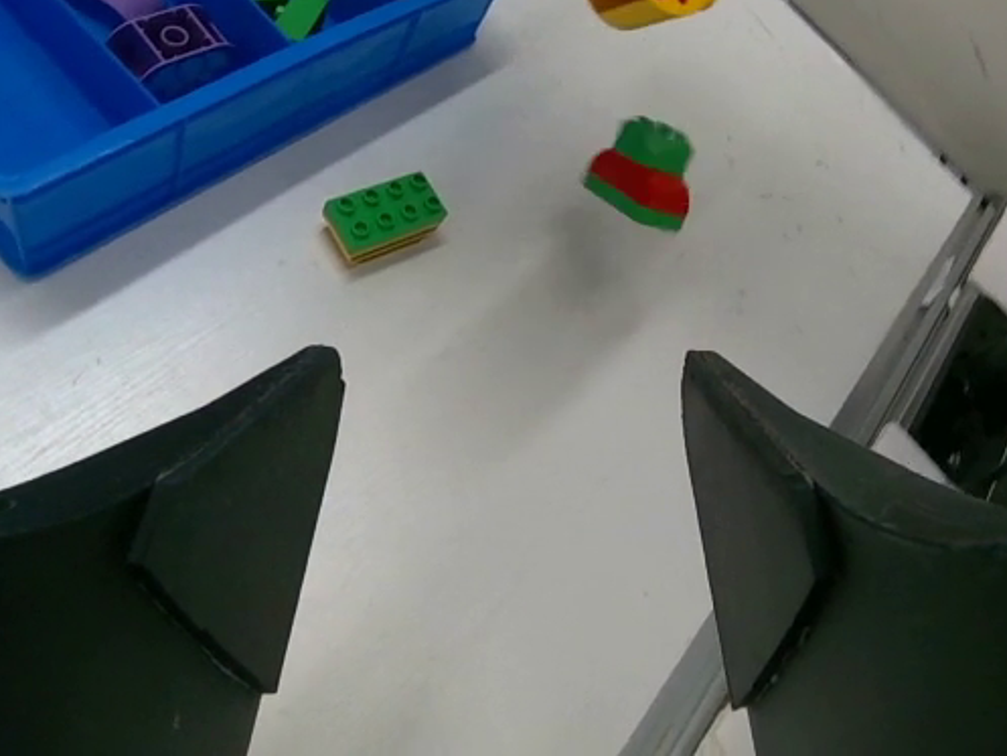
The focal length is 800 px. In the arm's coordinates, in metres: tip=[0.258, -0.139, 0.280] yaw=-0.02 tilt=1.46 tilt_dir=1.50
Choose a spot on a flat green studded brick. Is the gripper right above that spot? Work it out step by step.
Flat green studded brick: at (385, 215)
Going straight down, the gripper lands at: (282, 606)
Offset right in the image ≈ 0.016 m
Offset up in the image ≈ 0.200 m
Image right, in the arm's axes = (cos(yaw), sin(yaw)) = (cos(-0.02), sin(-0.02)) = (1.000, -0.020)
Image up, in the arm's axes = (-sin(yaw), cos(yaw)) = (0.020, 1.000)
Move = offset right · image right + offset up · image up = 0.016 · (1.000, -0.020) + 0.200 · (0.020, 1.000) = (0.020, 0.200) m
Goal = tip + move = (0.258, -0.139) + (0.020, 0.200) = (0.278, 0.061) m
Length of the move = √(0.020² + 0.200²) = 0.201 m
Lined up (within 0.02 m)? 0.201 ≥ 0.02, so no
